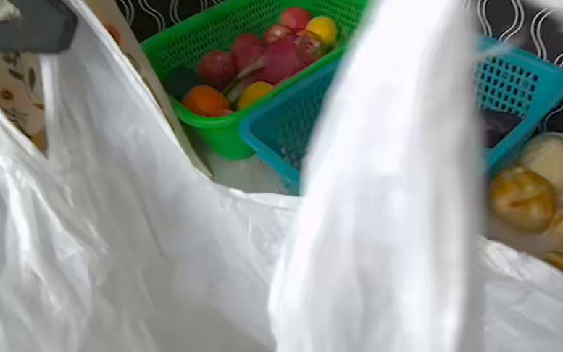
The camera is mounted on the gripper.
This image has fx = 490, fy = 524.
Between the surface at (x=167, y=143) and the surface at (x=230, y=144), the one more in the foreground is the surface at (x=167, y=143).
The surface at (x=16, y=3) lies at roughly 7 inches from the camera.
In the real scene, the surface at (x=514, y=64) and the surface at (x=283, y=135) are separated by 13 inches, point to point.
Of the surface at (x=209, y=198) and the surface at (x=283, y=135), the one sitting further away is the surface at (x=283, y=135).
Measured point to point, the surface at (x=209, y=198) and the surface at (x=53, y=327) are 3 inches apart.
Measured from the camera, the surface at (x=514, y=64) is 24 inches away.
